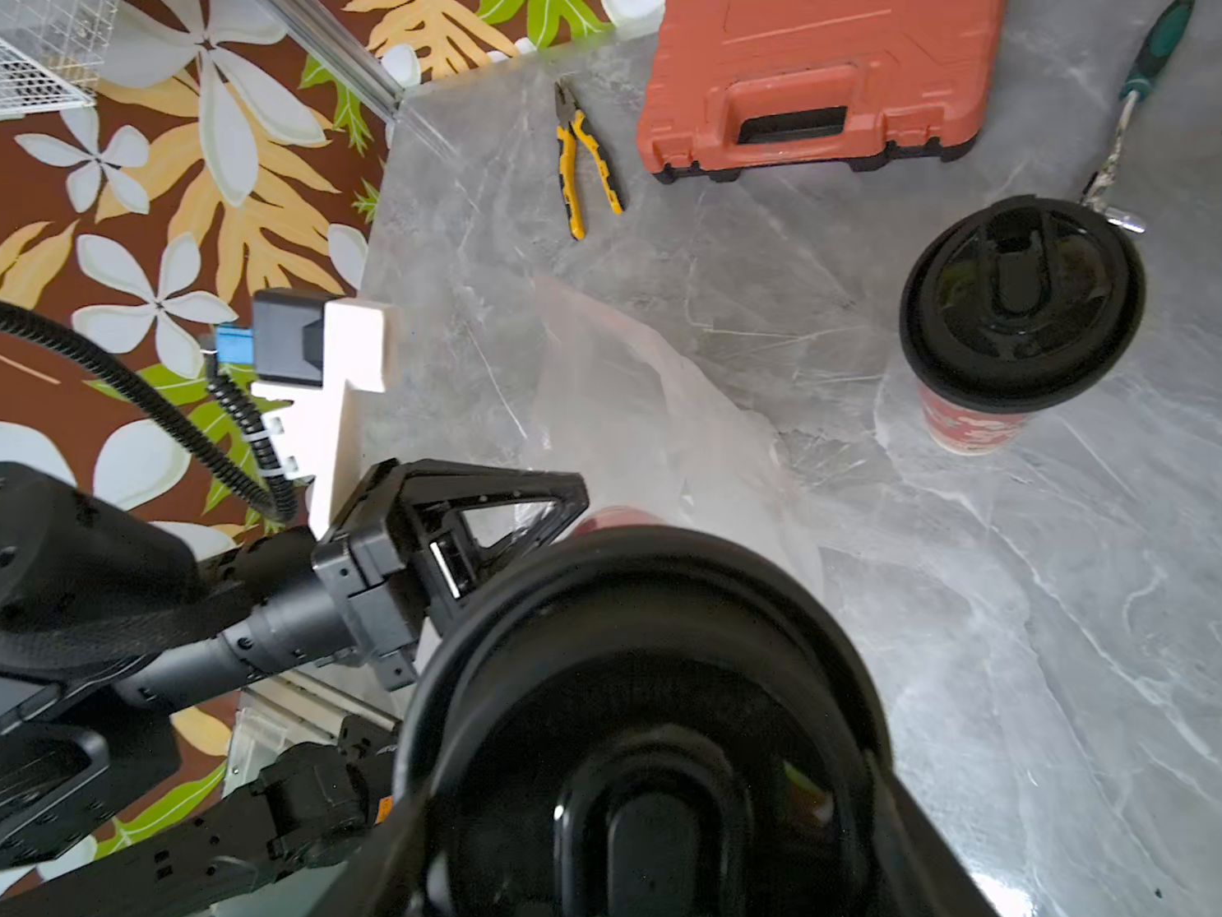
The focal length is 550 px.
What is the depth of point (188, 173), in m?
0.599
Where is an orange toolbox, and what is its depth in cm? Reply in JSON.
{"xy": [784, 80], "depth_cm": 43.3}
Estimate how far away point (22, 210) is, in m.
0.492
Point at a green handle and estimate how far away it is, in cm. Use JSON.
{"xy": [1145, 70], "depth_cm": 35.7}
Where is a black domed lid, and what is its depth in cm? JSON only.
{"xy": [1025, 285], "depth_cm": 23.0}
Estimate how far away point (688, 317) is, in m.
0.504
